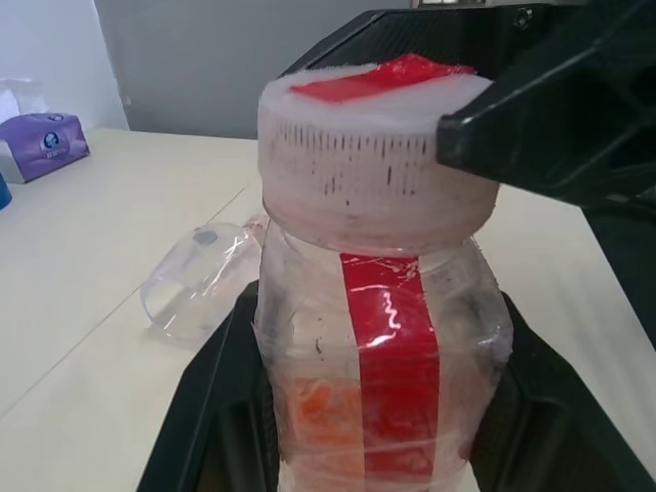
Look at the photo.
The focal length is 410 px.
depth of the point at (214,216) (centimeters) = 44
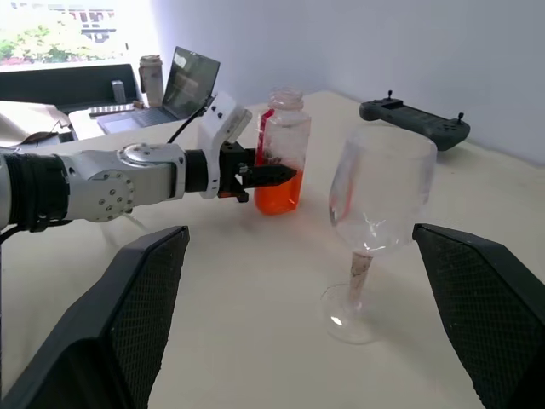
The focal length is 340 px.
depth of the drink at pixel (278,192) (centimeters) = 42
